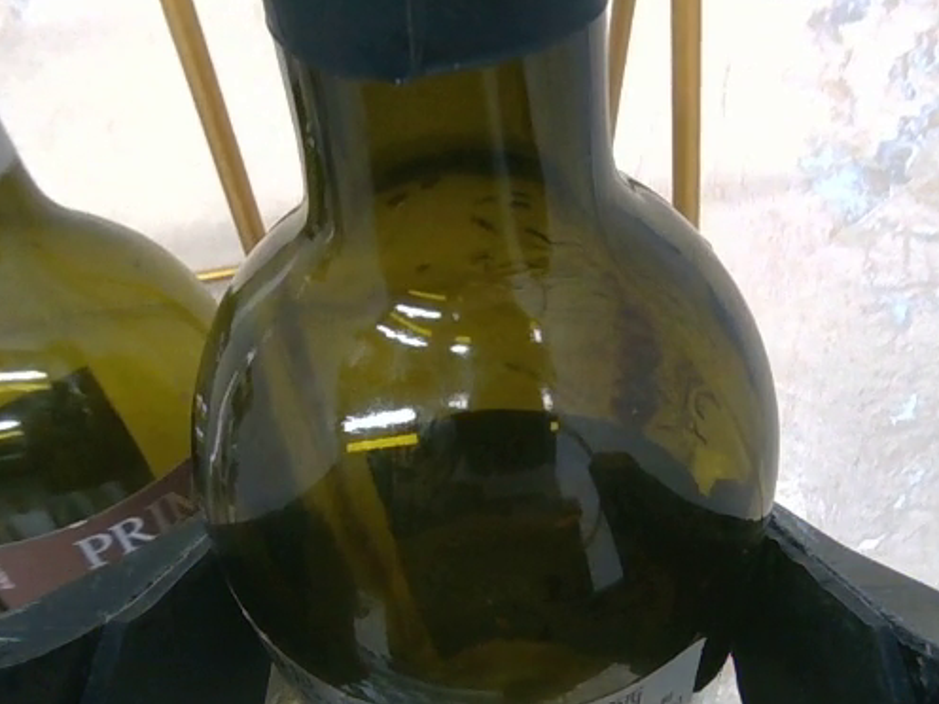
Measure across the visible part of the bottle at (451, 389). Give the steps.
Physical size ≈ 6.8 cm
Edges: (197, 389), (771, 389)
Size in the image = 771 - 197 = 574 px
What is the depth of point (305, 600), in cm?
9.1
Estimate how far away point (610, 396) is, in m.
0.080
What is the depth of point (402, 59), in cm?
6.4
